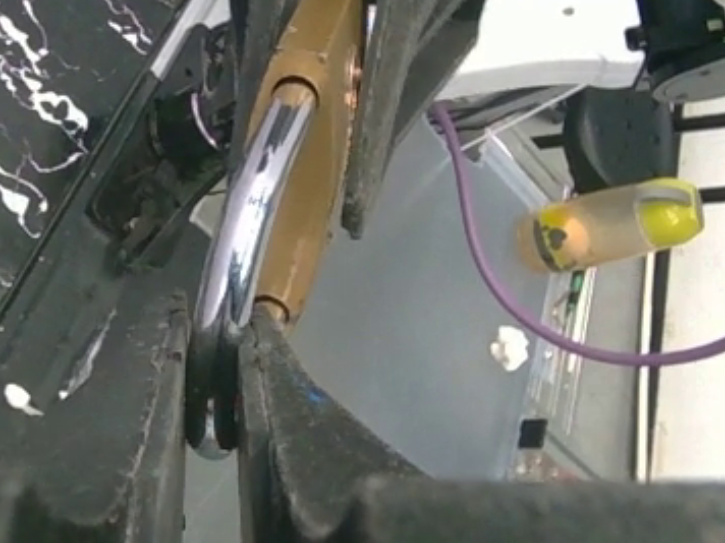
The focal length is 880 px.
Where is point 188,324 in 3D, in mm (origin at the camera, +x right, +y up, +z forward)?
(-25, -8, 126)

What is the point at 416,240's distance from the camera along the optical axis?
84.0cm

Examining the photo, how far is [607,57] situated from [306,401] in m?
0.46

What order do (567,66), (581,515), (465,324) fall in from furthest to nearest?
1. (465,324)
2. (567,66)
3. (581,515)

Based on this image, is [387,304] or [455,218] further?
[455,218]

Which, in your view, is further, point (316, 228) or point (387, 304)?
point (387, 304)

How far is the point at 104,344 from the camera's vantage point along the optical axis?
56.2 centimetres

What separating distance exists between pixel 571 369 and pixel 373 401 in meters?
0.32

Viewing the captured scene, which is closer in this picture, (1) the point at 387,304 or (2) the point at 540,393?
(1) the point at 387,304

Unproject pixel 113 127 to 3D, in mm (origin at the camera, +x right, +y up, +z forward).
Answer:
(-177, 102, 603)

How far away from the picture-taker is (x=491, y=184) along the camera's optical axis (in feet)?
3.13

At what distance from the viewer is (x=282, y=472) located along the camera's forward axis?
76 millimetres

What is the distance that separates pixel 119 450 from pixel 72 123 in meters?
0.54

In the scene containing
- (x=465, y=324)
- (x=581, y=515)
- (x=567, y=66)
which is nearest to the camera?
(x=581, y=515)

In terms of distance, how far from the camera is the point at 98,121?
0.59 m

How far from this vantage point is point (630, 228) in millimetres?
894

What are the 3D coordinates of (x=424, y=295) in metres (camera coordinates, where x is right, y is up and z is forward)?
(0.054, -0.021, 0.831)

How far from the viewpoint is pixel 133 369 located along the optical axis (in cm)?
10.5

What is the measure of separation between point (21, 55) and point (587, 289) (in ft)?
2.34

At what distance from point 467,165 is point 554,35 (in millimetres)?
417

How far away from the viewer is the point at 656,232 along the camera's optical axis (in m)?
0.88

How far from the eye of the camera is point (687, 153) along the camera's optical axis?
2.31 metres

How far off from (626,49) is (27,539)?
1.704ft
